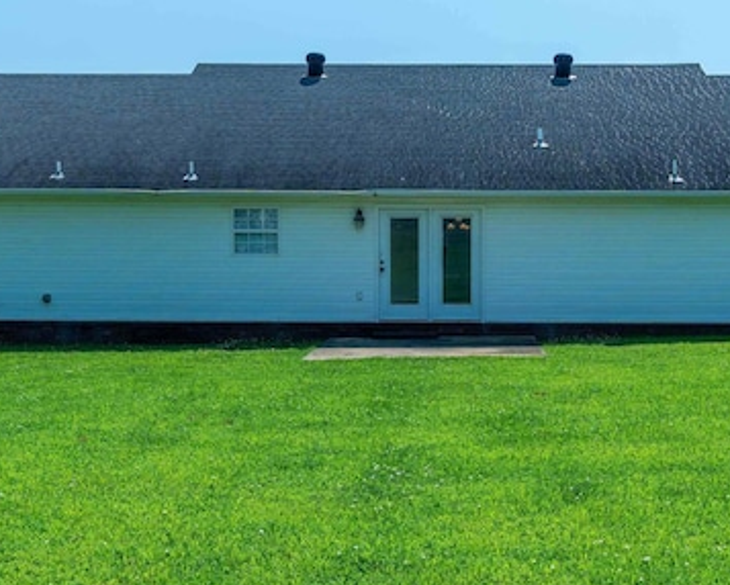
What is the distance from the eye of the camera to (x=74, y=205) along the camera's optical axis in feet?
49.9

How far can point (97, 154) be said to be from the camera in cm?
1594

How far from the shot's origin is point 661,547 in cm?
468

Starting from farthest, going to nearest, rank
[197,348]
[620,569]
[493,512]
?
[197,348], [493,512], [620,569]

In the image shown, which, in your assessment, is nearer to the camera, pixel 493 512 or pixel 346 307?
pixel 493 512

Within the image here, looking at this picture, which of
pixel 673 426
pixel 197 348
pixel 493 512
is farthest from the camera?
pixel 197 348

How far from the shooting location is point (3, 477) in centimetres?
634

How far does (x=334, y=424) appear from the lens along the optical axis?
7898 millimetres

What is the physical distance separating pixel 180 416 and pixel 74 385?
2657 mm

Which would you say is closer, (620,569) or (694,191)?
(620,569)

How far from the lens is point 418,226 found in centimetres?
1498

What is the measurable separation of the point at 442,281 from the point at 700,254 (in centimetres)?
454

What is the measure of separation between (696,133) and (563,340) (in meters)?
5.23

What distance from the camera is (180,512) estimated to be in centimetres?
546

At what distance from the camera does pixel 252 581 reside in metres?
4.41

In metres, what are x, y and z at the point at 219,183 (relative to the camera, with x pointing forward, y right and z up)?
(15.00, -2.55, 1.94)

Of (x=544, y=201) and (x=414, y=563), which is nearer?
(x=414, y=563)

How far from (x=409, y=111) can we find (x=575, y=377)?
28.3ft

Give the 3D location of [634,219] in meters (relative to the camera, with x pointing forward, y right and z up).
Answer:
(14.70, 4.73, 1.28)

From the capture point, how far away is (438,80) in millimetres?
18589

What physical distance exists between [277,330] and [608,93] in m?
8.90

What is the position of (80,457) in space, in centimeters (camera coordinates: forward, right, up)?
(690, -222, -128)

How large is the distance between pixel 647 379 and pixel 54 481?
6637mm
